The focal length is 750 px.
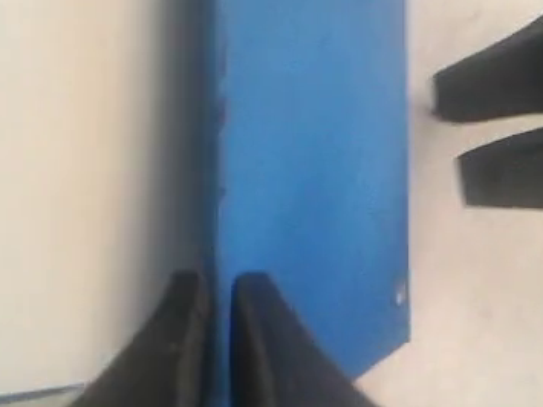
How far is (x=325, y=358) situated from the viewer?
8.9 cm

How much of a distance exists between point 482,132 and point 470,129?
0.010m

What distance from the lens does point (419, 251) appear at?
0.307 meters

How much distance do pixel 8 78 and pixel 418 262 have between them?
0.181m

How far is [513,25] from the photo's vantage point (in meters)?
0.355

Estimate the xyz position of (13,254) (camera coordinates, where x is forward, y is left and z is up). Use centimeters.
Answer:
(19.0, 6.6, -1.3)

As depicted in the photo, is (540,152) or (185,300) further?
(540,152)

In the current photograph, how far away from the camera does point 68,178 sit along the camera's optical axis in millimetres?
199

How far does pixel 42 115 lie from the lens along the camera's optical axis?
0.194 m

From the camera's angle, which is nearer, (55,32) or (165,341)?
(165,341)

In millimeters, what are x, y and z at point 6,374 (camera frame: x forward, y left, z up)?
(188, 66, -42)

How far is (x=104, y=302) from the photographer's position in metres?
0.206

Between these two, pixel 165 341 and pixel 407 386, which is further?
pixel 407 386

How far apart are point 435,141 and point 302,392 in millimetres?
246

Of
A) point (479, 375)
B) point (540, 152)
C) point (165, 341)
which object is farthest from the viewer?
point (479, 375)

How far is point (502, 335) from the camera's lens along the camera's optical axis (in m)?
0.348

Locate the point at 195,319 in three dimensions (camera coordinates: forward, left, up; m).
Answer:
(0.100, 0.010, -0.015)

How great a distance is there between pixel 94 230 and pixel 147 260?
0.019 meters

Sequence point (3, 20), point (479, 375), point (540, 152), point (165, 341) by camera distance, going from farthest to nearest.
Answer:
point (479, 375)
point (540, 152)
point (3, 20)
point (165, 341)

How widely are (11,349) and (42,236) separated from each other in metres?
0.029

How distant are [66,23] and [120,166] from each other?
0.041m

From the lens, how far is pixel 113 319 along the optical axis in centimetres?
20.8

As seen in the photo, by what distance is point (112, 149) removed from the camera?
0.208m
